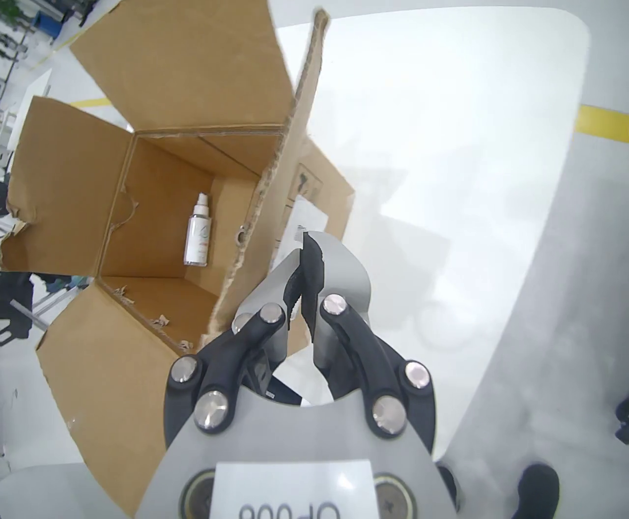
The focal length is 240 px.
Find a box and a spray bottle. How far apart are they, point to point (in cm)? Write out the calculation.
Box: at (162, 64), depth ≈ 20.6 cm
Spray bottle: at (200, 231), depth ≈ 42.5 cm
Gap across the image ≈ 14.9 cm
Depth gap = 42.5 − 20.6 = 21.9 cm
Straight-line distance = √(gap across the image² + depth gap²) = √(14.9² + 21.9²) = 26.5 cm
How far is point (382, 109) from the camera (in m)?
0.329
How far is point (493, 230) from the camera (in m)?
0.250
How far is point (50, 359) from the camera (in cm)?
26.6
